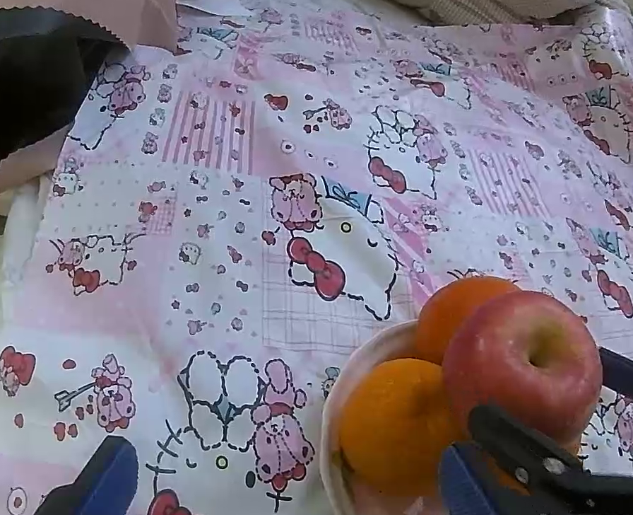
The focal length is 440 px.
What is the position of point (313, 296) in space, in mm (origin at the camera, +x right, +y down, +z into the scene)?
(-2, 28, 317)

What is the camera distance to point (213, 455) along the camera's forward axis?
231mm

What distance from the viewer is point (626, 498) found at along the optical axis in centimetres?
9.2

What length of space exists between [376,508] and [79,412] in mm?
190

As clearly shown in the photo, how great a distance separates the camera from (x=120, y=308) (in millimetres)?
272

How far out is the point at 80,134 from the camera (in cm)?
34.5

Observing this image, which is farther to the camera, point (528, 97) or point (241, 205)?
point (528, 97)

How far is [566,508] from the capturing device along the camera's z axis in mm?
99

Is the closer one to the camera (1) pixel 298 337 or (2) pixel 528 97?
(1) pixel 298 337

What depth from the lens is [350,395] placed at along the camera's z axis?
0.24 metres

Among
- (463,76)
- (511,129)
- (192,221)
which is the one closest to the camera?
(192,221)

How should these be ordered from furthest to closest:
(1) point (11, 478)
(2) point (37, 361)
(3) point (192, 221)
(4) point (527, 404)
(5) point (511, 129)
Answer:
1. (5) point (511, 129)
2. (3) point (192, 221)
3. (2) point (37, 361)
4. (1) point (11, 478)
5. (4) point (527, 404)

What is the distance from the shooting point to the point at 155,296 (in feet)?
0.93

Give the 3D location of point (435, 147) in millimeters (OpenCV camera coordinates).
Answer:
(135, -127, 473)

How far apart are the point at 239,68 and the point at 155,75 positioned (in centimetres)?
10.2

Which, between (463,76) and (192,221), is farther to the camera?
(463,76)

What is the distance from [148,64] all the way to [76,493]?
1.488 ft

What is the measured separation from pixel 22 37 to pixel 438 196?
0.40m

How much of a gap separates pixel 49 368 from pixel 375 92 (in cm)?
46.4

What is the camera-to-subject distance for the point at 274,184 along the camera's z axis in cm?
37.5

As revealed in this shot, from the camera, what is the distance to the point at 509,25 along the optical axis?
0.70 metres

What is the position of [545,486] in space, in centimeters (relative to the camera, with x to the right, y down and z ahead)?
(7.4, 6.8, 10.9)

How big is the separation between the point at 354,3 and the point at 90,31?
635mm
